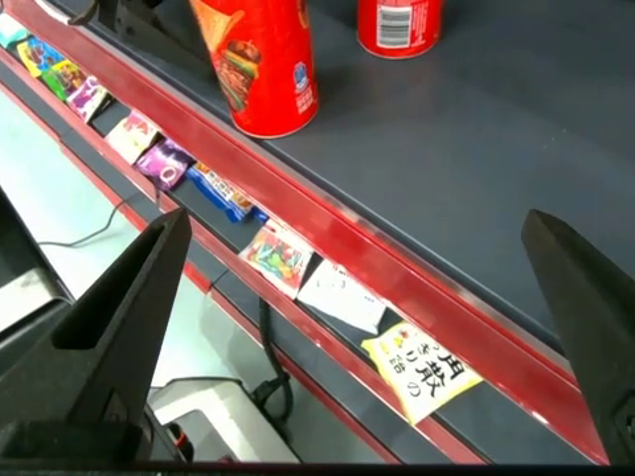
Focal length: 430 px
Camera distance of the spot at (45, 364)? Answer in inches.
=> The distance between the lens and the spot at (45, 364) is 2.8 in.
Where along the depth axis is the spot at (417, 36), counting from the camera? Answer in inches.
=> The distance from the camera to the spot at (417, 36) is 12.5 in.
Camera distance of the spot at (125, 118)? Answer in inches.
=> The distance between the lens and the spot at (125, 118) is 37.6 in.
